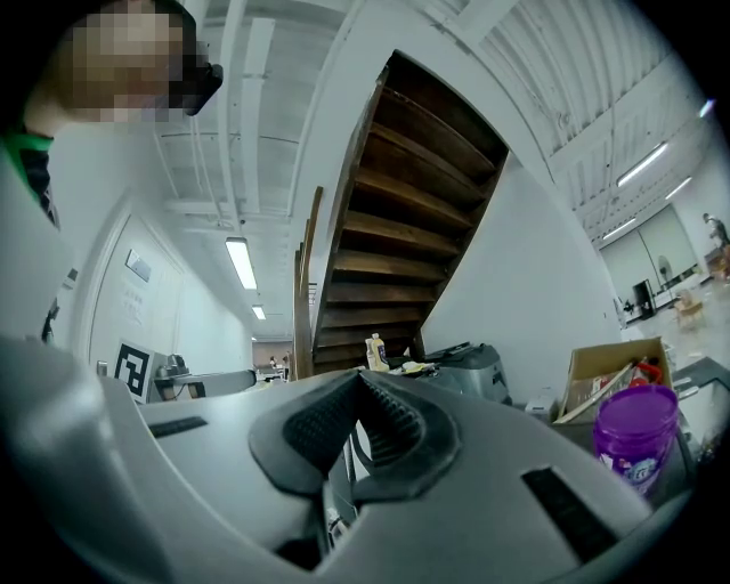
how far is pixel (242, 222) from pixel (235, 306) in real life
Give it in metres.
2.48 m
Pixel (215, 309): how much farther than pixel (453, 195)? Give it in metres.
1.19 m
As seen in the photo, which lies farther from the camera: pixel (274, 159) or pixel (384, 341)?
Pixel (384, 341)
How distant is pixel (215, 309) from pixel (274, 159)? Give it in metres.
2.66 m
